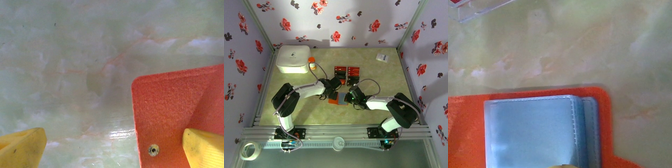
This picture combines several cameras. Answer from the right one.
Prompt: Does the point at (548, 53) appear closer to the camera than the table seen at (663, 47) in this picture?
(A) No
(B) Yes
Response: A

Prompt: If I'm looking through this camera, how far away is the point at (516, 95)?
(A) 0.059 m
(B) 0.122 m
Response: B

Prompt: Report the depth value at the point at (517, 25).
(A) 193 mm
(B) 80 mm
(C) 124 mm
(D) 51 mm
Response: C

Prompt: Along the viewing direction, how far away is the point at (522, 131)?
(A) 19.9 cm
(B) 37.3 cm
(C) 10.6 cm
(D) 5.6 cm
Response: C

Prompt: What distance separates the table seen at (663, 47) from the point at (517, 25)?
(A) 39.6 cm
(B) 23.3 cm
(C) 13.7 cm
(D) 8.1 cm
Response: D

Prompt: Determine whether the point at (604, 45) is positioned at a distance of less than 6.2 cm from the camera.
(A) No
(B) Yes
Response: A

